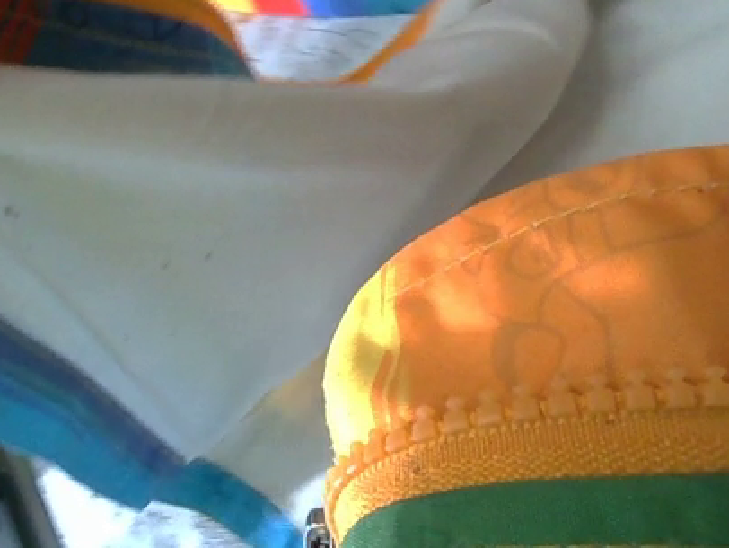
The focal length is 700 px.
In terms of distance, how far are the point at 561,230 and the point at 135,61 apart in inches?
4.03

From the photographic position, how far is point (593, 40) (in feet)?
0.939

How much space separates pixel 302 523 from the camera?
28.5 cm

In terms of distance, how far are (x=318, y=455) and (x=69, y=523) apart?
0.591 feet

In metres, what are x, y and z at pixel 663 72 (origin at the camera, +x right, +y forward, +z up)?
(0.111, 0.267, 0.074)

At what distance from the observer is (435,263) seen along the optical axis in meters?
0.079

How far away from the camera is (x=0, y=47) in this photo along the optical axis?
12.8 cm

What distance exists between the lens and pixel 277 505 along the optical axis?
29.6 centimetres

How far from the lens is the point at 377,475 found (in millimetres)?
69

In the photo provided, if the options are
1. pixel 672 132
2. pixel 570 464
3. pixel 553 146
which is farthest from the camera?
pixel 553 146

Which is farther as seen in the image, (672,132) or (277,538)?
(277,538)

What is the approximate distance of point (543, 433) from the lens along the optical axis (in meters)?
0.065

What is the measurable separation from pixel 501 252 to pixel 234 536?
266mm

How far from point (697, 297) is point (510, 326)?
0.061 ft

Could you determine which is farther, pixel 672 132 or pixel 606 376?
pixel 672 132

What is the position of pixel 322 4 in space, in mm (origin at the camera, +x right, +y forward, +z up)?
(-25, 416, 156)

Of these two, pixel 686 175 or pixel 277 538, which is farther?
pixel 277 538

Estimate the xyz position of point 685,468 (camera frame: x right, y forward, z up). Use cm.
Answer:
(2.9, 6.2, -1.7)

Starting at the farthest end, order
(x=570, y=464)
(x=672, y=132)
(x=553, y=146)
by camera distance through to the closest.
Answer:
(x=553, y=146) > (x=672, y=132) > (x=570, y=464)

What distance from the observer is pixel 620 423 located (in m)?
0.064

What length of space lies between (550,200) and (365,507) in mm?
39

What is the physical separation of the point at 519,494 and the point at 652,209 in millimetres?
35

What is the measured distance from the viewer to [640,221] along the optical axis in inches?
3.01
